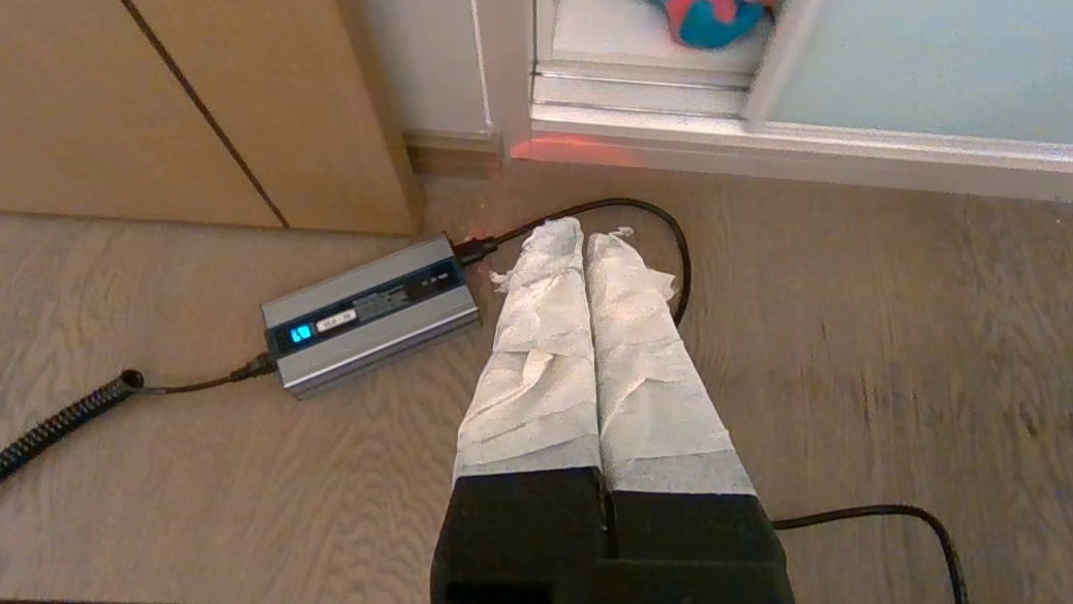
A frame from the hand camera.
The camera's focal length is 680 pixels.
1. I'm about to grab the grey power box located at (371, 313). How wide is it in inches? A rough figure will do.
4
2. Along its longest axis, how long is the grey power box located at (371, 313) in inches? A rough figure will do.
9
